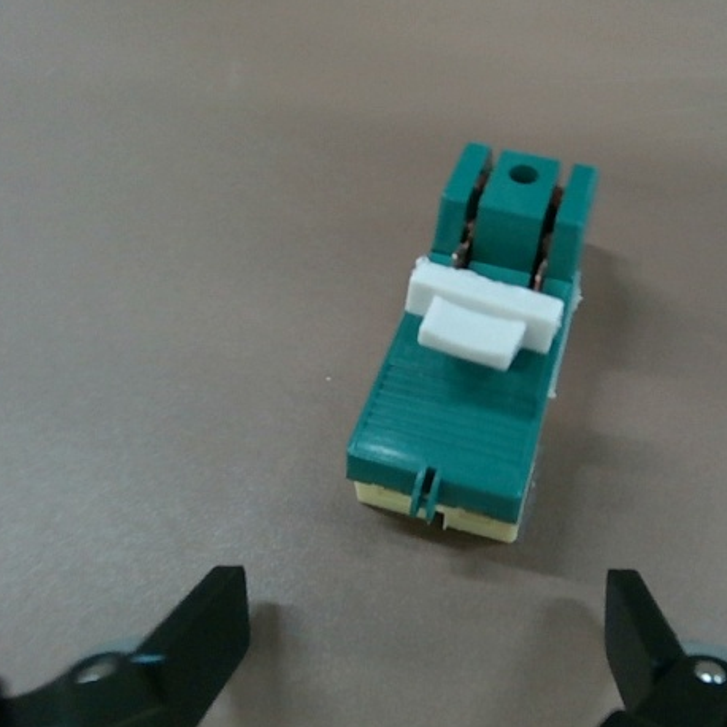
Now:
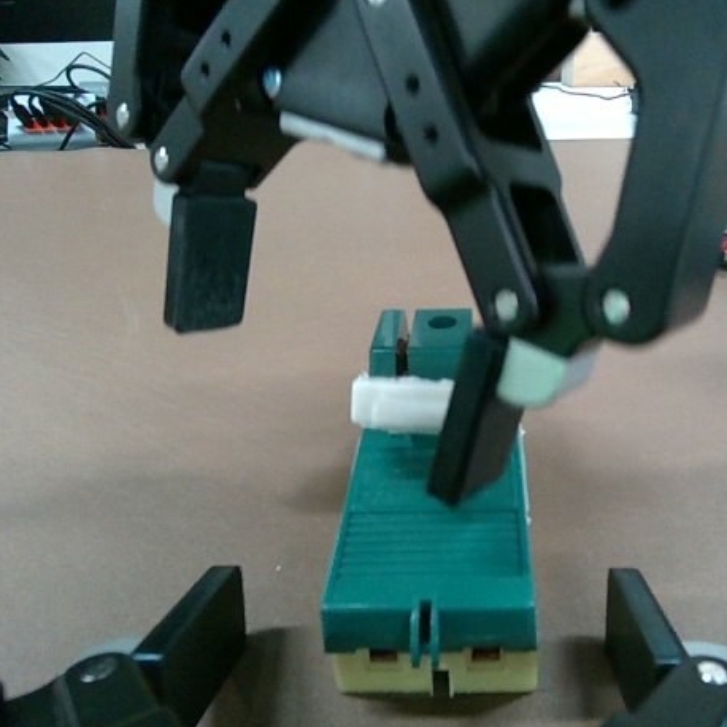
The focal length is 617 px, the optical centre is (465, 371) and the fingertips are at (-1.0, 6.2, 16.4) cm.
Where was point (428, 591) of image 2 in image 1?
[436, 458]
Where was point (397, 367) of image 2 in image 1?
[463, 231]
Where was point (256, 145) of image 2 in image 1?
out of view
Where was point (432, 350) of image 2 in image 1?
[499, 212]
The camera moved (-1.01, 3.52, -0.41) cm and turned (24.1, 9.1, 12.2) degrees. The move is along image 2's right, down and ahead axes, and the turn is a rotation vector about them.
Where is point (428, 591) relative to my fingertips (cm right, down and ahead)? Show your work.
Match in image 1: (436, 458)
Lens distortion: small
Corrected for the turn = (436, 458) rotated by (-24.1, -9.1, -12.2) degrees = (376, 779)
Parallax in y = 779 - 591 = 188 px
Pixels from centre = 779 - 371 = 408 px
Depth = (focal length * move down - pixels from centre * move ahead) / parallax = (617 * 3.52 - 408 * (-0.41)) / 188 = (2171.84 - (-167.28)) / 188 = 2339.12 / 188 = 12.4 cm
Right of the camera = (x - centre x) * depth / focal length = (428 - 465) * 12.4 / 617 = -0.7 cm
Down from the camera = (y - centre y) * depth / focal length = (591 - 371) * 12.4 / 617 = 4.4 cm
From the fingertips = (right, down, depth) - fingertips = (-0.7, 4.4, 12.4) - (-1.0, 6.2, 16.4) = (0.3, -1.8, -4.0) cm
Between the fingers? no
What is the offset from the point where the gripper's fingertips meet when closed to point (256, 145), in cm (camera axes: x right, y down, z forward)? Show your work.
Match in image 1: out of view, so can't triangulate
Depth: about 15.5 cm
Right of the camera = (x - centre x) * depth / focal length = (256 - 465) * 15.5 / 617 = -5.3 cm
Down from the camera = (y - centre y) * depth / focal length = (145 - 371) * 15.5 / 617 = -5.7 cm
From the fingertips = (right, down, depth) - fingertips = (-5.3, -5.7, 15.5) - (-1.0, 6.2, 16.4) = (-4.3, -11.9, -0.9) cm
Between the fingers? no
